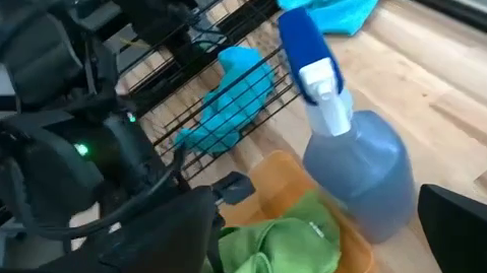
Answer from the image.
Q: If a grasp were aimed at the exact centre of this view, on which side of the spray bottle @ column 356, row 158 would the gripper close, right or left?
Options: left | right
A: left
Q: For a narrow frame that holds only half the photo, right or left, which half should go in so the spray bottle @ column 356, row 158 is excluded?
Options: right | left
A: left
